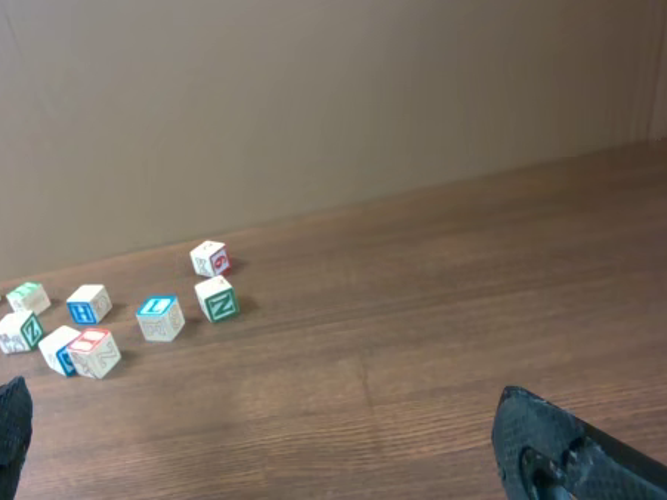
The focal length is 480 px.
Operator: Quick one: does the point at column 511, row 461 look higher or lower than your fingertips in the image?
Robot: lower
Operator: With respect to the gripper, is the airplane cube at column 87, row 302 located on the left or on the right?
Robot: left
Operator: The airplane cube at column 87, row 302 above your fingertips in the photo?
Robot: yes
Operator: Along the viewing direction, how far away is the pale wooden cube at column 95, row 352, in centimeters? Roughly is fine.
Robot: 41 centimetres
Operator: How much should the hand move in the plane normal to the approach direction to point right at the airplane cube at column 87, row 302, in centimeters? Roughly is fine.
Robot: 18 centimetres left, 20 centimetres down
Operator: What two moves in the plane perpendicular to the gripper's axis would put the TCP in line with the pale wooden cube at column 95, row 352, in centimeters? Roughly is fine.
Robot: 15 centimetres left, 19 centimetres down
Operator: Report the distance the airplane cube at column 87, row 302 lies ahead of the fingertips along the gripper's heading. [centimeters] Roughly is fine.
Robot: 34 centimetres
